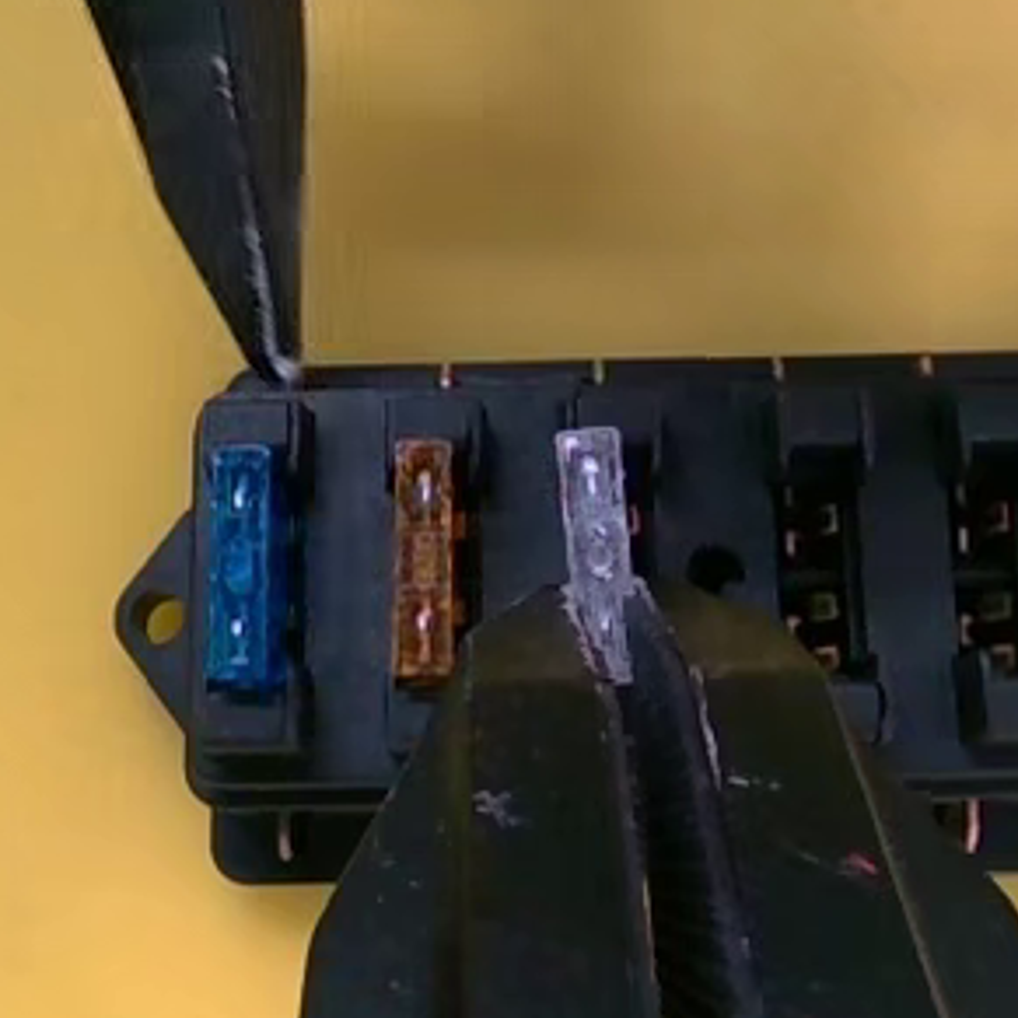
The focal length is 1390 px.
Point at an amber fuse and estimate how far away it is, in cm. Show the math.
Position in the image: (425, 571)
Edge pixels: (428, 439), (428, 687)
Size in the image = 687 − 439 = 248 px
Physical size ≈ 2.1 cm
Distance from the camera = focal length × physical size ÷ size in the image = 1390 × 2.1 ÷ 248 = 11.8 cm
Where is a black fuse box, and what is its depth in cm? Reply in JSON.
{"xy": [834, 599], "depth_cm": 11.9}
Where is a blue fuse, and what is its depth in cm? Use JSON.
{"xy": [246, 568], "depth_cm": 11.5}
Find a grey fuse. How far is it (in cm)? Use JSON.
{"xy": [592, 505], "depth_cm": 10.5}
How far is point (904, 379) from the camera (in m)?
0.12
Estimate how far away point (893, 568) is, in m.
0.12
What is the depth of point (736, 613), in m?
0.10
